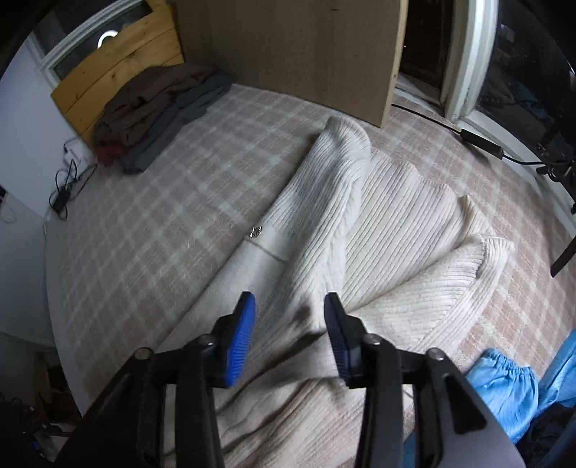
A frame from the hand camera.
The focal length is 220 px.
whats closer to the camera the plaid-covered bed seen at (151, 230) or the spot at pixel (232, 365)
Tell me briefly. The spot at pixel (232, 365), by the look of it.
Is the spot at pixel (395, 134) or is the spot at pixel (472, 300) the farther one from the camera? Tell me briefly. the spot at pixel (395, 134)
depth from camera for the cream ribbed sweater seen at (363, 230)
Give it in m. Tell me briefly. Somewhere near 0.179 m.
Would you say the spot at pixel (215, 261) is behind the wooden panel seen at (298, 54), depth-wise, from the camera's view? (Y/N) N
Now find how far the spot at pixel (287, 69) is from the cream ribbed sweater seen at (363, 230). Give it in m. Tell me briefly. Roughly 0.284 m in a straight line.
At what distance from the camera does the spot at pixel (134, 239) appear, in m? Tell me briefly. 0.243 m, roughly.
